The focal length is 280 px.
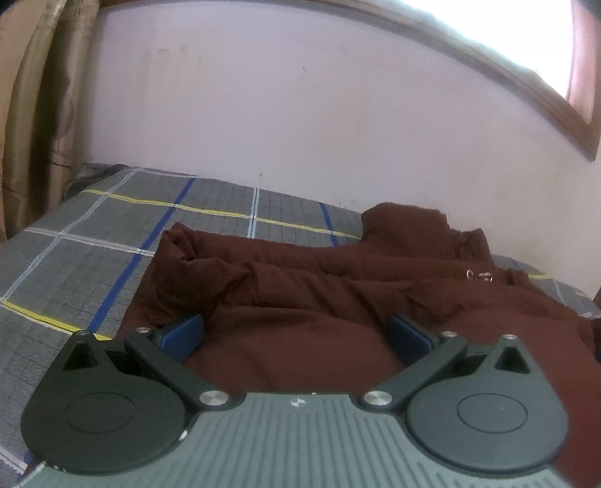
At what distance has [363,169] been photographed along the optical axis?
0.440m

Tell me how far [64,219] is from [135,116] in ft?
0.787

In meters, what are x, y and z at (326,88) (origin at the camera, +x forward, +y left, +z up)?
(0.378, -0.043, 0.239)

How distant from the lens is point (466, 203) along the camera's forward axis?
46.3 centimetres

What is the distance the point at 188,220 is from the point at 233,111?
203 millimetres

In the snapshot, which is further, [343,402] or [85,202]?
[85,202]

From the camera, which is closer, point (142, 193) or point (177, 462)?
point (177, 462)

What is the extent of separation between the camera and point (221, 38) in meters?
0.331

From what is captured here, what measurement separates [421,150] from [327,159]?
165mm

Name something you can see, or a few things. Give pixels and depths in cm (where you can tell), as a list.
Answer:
- puffy maroon jacket (338, 300)
- grey plaid bedcover (94, 240): 22.3 cm

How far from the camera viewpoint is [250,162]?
43.3 centimetres

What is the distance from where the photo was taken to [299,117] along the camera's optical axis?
40.0cm

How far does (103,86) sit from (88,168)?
0.503 feet

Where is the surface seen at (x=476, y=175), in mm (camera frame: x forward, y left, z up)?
(437, -339, 131)

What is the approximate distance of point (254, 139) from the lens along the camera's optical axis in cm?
41.6

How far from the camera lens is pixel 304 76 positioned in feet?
1.211

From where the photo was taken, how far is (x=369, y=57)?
35.2 centimetres

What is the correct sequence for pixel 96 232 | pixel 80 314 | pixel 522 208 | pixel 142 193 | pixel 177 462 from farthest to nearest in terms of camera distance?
pixel 522 208
pixel 142 193
pixel 96 232
pixel 80 314
pixel 177 462
